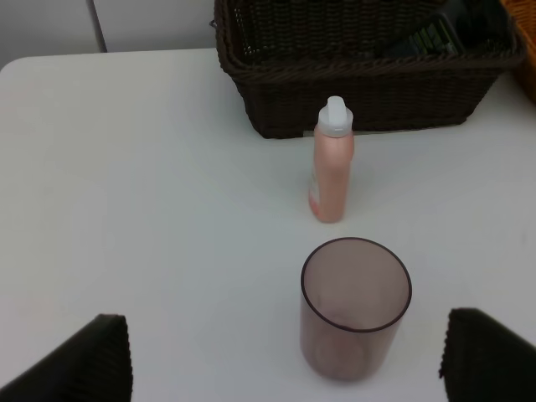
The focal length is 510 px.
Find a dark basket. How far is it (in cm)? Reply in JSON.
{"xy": [291, 54], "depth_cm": 62.5}
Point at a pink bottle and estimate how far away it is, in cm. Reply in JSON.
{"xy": [333, 134], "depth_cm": 40.7}
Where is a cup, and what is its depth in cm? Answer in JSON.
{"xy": [356, 284], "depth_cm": 37.0}
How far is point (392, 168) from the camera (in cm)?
51.8
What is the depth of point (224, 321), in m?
0.407
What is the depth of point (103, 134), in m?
0.548
